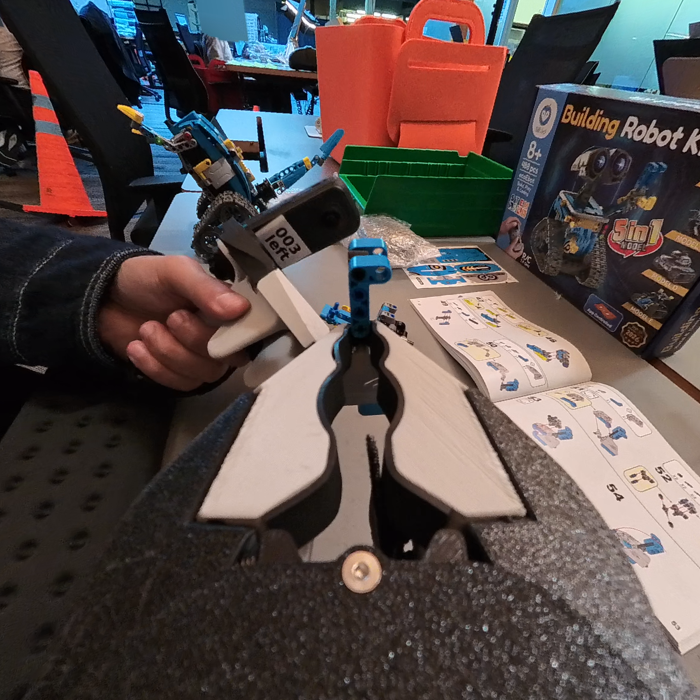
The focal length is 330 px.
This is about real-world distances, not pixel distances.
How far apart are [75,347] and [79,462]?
3.14 inches

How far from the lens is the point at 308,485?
0.068m

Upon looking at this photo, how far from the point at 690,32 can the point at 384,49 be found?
63.86 inches

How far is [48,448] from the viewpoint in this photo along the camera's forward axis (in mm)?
227

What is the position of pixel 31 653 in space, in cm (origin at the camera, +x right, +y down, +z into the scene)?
(-14.1, 13.6, 15.0)

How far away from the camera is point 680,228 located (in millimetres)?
311

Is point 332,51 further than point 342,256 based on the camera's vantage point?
Yes

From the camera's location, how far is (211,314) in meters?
0.192

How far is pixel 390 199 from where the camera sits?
0.534m

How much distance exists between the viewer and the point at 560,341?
349 millimetres

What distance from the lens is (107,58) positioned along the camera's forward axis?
3224 millimetres

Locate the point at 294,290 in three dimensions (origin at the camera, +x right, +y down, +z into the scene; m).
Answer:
(-0.029, -0.031, 0.176)

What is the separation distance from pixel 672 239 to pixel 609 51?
5349 mm

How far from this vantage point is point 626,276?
14.58 inches

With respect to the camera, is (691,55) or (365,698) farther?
(691,55)

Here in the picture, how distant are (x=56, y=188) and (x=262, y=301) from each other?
8.849ft

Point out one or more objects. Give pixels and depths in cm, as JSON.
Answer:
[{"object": "orange bag", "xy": [406, 81], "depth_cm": 61.5}, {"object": "green bin", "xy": [423, 192], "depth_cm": 53.8}, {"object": "open booklet", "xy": [569, 427], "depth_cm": 27.3}, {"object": "blue holed beam", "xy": [362, 290], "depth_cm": 12.2}, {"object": "built blue model", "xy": [219, 179], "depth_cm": 45.1}, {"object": "kit box", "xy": [633, 213], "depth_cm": 35.3}]

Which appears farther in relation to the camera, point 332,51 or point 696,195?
point 332,51
